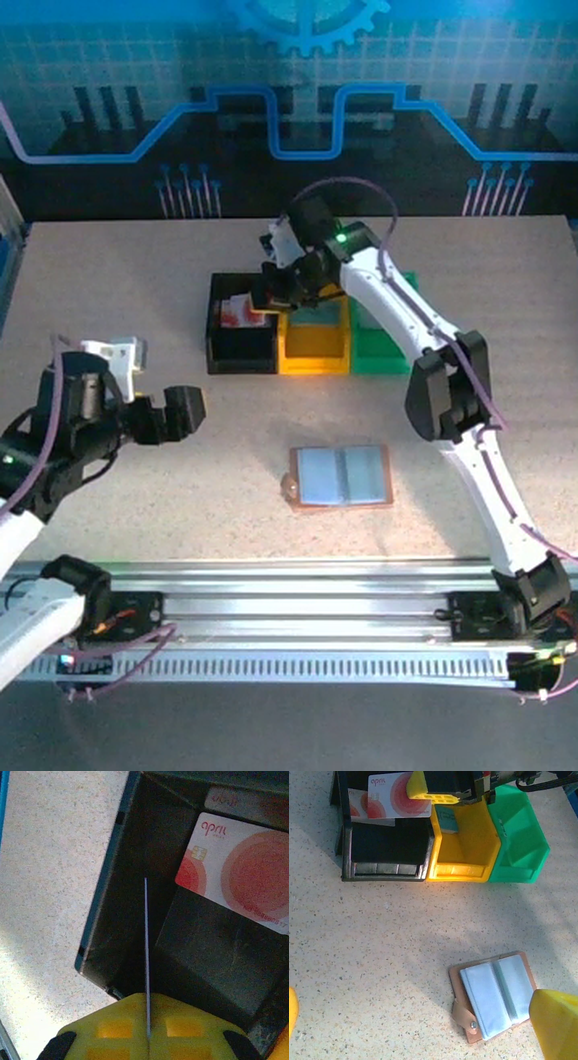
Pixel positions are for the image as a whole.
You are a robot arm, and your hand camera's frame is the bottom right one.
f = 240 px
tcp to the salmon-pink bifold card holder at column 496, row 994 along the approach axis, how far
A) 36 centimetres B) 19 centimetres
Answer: B
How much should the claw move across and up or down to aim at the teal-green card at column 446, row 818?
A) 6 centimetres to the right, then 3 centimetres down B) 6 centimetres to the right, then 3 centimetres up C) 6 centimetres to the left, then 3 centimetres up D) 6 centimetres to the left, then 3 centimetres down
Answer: B
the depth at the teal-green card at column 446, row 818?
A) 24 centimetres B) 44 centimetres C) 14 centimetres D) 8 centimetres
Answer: B
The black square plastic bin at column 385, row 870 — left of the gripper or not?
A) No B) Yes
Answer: B
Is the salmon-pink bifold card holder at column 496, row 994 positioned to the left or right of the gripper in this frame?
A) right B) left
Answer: A
